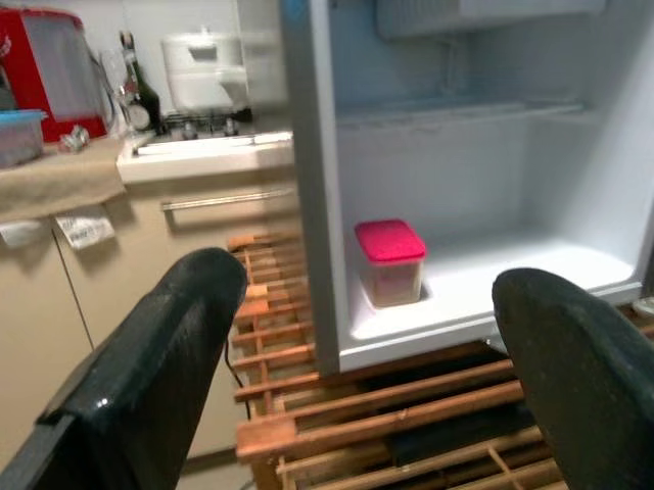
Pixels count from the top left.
In camera coordinates, the red appliance at (45, 66) has a depth of 87.8cm.
In camera coordinates, the surface at (451, 309) has a depth of 44.9cm.
In camera coordinates, the surface at (119, 256) has a depth of 74.8cm.
In camera coordinates, the surface at (468, 366) has a depth of 44.8cm.
In camera coordinates, the surface at (27, 153) has a depth of 71.7cm.
In camera coordinates, the surface at (168, 244) has a depth of 76.0cm.
Measured from the camera, the surface at (240, 198) is 75.6cm away.
Measured from the camera, the surface at (225, 303) is 9.0cm away.
